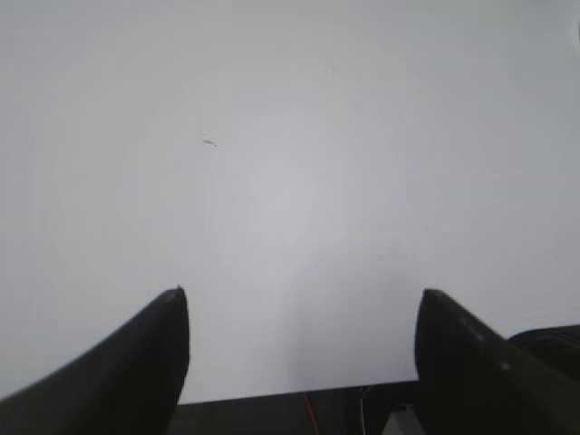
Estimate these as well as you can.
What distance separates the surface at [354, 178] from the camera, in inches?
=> ~14 in
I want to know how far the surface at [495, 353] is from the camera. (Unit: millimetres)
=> ~85 mm
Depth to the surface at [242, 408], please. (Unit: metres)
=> ~0.33 m
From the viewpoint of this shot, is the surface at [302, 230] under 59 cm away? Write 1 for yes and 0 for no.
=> 1
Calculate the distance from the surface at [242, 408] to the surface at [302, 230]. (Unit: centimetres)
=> ~14 cm
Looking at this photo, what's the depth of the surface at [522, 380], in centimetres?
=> ~8 cm
